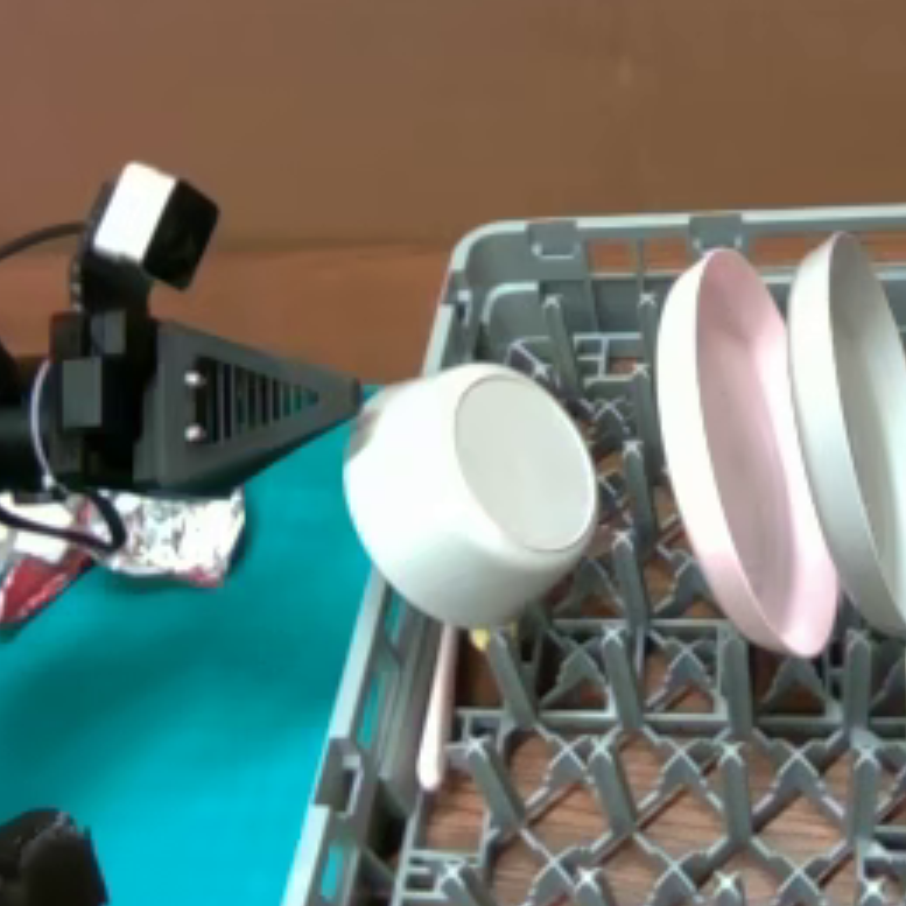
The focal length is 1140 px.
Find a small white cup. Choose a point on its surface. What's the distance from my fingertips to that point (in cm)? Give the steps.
Where the fingertips would meet: pixel (623, 873), depth ~ 9.5 cm
Small white cup: pixel (470, 477), depth ~ 44.9 cm
Forward = object depth - fingertip depth = 44.9 - 9.5 = 35.4 cm
Right of the fingertips ~ -6.1 cm
Down from the fingertips ~ -2.7 cm
Distance = sqrt(forward**2 + right**2 + down**2) = sqrt(35.4**2 + (-6.1)**2 + (-2.7)**2) = 36.0 cm
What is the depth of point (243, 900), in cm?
52.6
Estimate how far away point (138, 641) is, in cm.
62.7
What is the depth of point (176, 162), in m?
0.805
